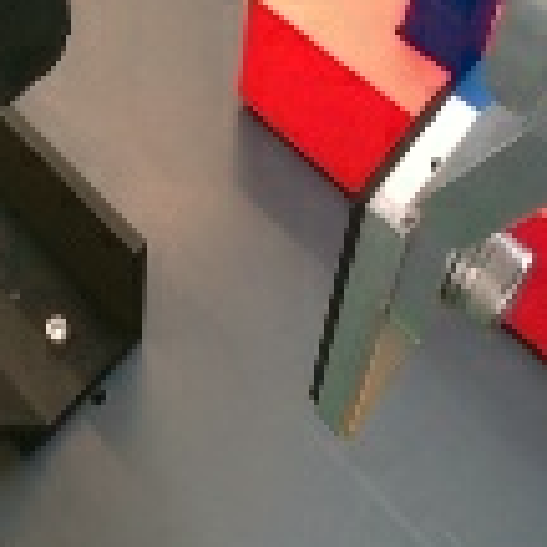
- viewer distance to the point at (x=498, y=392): 14.5 inches
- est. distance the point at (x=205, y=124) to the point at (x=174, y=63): 1.6 inches
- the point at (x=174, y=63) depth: 17.6 inches
